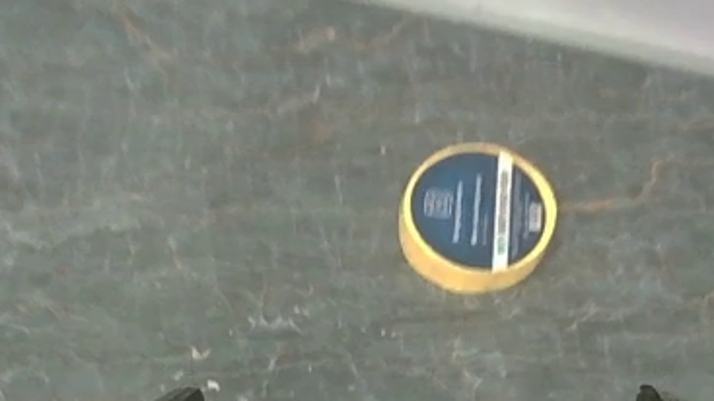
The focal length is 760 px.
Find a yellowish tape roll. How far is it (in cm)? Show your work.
Location: (479, 211)
Endpoints: (442, 287), (510, 151)
Size in pixels = sqrt((510 - 442)^2 + (287 - 151)^2) = 152 px
True size ≈ 11.0 cm
Depth = focal length * true size / size in pixels = 760 * 11.0 / 152 = 55.0 cm
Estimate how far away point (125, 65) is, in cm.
57.8
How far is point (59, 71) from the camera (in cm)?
56.9
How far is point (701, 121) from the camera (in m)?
0.631
